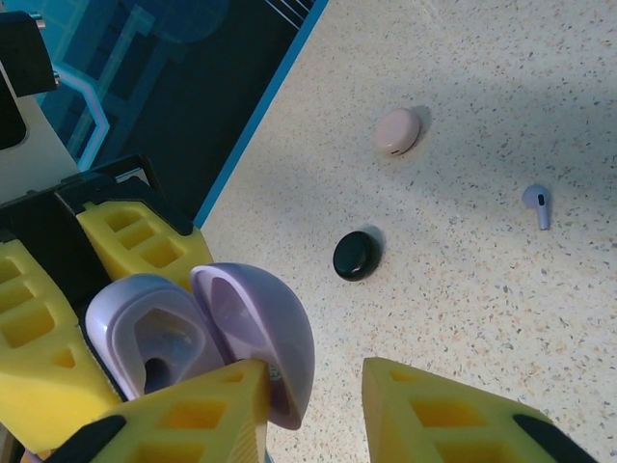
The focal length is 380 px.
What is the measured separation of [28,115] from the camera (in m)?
0.124

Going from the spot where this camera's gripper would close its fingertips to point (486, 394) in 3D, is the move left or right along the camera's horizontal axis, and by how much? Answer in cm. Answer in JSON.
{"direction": "right", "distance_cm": 3.2}

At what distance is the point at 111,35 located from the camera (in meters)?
0.586

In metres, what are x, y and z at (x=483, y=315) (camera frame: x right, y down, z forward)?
(0.123, 0.057, 0.265)

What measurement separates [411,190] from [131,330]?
31.5 cm

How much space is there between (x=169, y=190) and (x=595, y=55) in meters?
0.660

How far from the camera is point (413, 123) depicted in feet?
1.196

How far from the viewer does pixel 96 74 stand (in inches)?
23.54

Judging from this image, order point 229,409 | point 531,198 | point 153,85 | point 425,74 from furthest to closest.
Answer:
1. point 153,85
2. point 425,74
3. point 531,198
4. point 229,409

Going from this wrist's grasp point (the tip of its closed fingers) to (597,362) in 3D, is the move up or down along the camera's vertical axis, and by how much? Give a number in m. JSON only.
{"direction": "down", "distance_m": 0.037}

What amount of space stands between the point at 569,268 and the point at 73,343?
10.43 inches

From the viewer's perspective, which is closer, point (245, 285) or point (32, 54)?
point (245, 285)

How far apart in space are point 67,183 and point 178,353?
9.4cm

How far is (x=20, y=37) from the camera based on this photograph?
0.378ft

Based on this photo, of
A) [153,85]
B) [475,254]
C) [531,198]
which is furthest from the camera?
[153,85]

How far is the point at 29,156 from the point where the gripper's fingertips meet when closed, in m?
0.123

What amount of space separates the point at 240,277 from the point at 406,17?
19.22 inches

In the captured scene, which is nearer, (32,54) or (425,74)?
(32,54)

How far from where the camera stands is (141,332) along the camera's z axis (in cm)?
8.1

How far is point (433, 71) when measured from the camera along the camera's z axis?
15.37 inches

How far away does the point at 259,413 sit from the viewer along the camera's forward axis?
0.078m

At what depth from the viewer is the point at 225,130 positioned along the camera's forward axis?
72.8 centimetres

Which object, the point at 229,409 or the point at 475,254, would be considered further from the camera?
the point at 475,254

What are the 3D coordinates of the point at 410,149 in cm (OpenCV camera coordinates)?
(10.0, -8.6, 37.7)

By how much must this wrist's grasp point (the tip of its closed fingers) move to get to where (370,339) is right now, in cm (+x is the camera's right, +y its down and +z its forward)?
(5.2, 5.6, 23.6)

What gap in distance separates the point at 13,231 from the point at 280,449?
12.58 inches

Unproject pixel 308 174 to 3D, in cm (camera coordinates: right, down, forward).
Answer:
(-0.1, -8.0, 49.4)
